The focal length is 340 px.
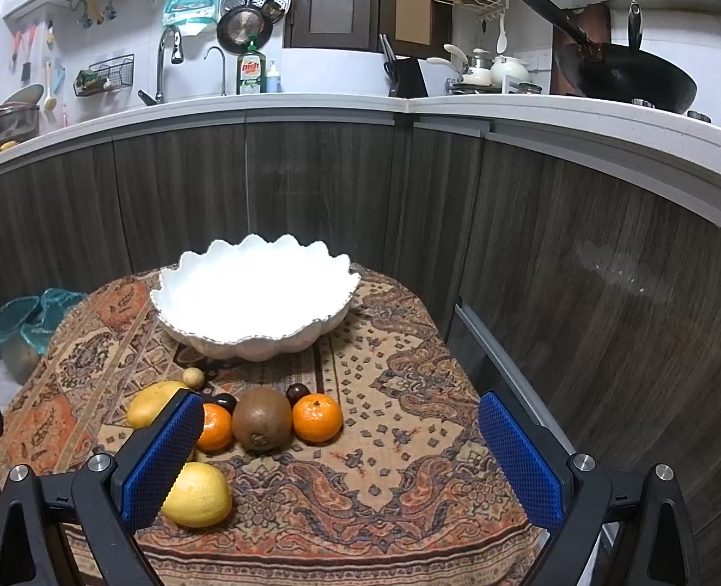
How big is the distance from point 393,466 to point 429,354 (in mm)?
178

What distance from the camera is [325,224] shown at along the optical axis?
3.124ft

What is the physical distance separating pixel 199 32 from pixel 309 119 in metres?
0.80

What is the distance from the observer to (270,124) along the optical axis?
78.3 centimetres

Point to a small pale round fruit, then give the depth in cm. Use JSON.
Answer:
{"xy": [194, 377], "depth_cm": 33.1}

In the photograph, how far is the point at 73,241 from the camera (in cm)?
78.9

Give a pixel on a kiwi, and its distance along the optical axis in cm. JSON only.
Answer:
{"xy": [262, 419], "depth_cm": 26.3}

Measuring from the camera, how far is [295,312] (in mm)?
479

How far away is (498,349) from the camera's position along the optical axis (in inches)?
20.96

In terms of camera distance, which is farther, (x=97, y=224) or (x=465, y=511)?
(x=97, y=224)

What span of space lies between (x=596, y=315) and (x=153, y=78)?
1655mm

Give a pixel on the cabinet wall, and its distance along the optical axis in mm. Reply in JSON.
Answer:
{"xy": [608, 299], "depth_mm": 300}

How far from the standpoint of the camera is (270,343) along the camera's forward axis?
1.112ft

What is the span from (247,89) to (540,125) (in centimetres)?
113.4

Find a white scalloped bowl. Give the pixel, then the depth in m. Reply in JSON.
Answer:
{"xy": [254, 299], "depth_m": 0.501}

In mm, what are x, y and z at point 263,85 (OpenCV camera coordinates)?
(-371, -821, 1104)

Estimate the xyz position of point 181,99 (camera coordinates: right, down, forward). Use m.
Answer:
(-0.738, -0.819, 1.095)

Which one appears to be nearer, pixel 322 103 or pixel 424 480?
pixel 424 480

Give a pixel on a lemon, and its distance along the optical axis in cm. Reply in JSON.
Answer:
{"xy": [200, 495], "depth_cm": 19.5}

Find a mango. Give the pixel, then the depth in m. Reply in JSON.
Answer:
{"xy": [151, 403], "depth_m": 0.269}

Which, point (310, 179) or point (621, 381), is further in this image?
point (310, 179)

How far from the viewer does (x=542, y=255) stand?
1.358 feet

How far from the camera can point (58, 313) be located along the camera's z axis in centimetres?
82.0
